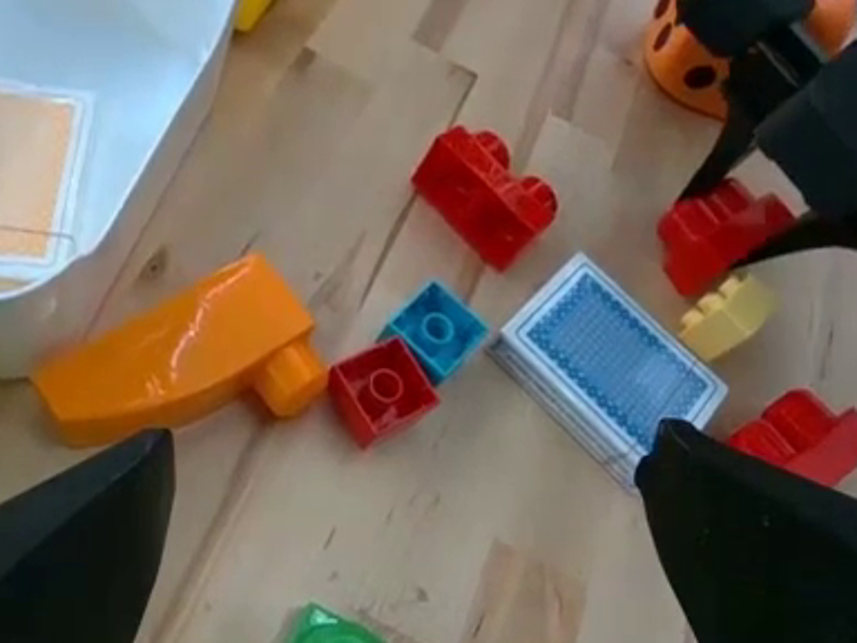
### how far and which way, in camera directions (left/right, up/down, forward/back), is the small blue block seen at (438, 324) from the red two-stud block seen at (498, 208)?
3.0 centimetres left / 5.2 centimetres down / 2.5 centimetres back

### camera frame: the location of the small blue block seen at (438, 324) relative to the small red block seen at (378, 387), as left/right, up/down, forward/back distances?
2.5 centimetres right / 2.5 centimetres up / 1.3 centimetres forward

